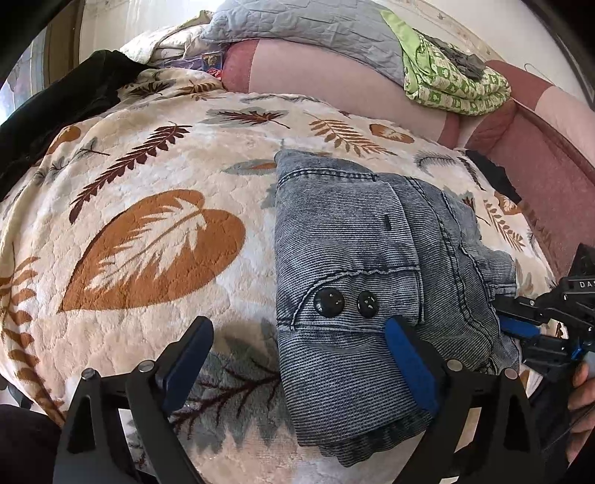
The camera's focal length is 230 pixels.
Q1. Point to the faded blue-grey denim pants, then give the depth in inches.
A1. (356,260), 5 in

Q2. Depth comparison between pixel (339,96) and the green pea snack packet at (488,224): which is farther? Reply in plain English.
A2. I'd need a view that shows the green pea snack packet, and this one doesn't.

Q3. Next, the distance between pixel (278,69) and pixel (286,231). I need it in inches. No need to be exact. Reply in plain English.
A3. Roughly 23 in in a straight line.

Q4. Okay, pixel (153,286) versus pixel (322,385): which one's closer to the camera? Reply in plain English.
A4. Looks like pixel (322,385).

